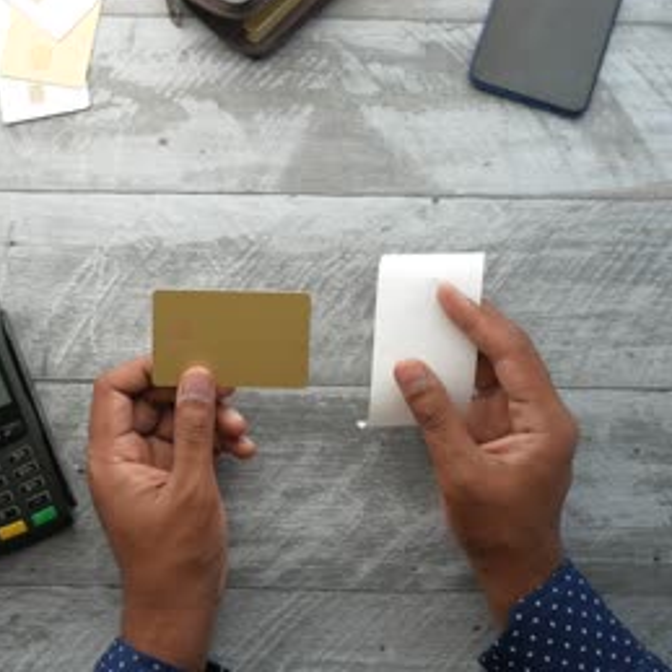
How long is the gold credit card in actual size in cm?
Estimated 8 centimetres.
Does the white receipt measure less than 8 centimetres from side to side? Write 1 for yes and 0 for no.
1
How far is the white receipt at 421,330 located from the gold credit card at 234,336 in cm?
Best guess: 10 centimetres.
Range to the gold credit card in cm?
I'd say 89 centimetres.
